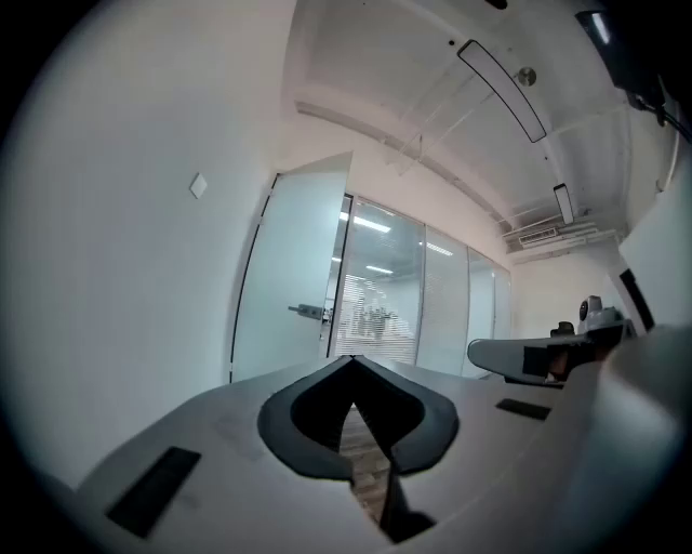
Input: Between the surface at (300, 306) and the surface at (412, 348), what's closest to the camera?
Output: the surface at (300, 306)
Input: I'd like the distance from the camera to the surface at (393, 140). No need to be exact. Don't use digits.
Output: six feet
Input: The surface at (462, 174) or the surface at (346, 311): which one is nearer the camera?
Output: the surface at (346, 311)
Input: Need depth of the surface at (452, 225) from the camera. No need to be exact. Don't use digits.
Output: eight feet
